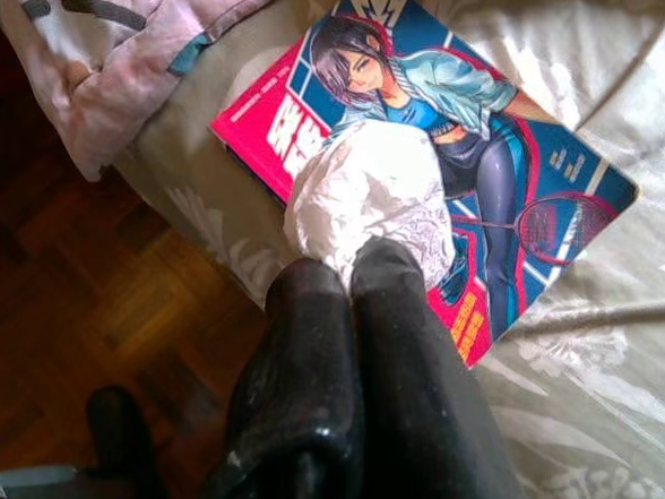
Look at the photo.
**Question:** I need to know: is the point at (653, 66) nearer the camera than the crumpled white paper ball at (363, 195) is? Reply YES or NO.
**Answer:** NO.

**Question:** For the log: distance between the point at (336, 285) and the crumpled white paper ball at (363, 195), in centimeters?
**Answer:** 2.8 centimeters.

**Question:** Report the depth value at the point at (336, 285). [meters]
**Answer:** 0.077 meters.

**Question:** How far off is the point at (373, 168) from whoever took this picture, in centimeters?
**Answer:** 10.2 centimeters.

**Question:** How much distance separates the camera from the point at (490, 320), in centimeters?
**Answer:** 25.0 centimeters.

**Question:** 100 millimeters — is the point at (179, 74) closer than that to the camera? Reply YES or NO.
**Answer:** NO.

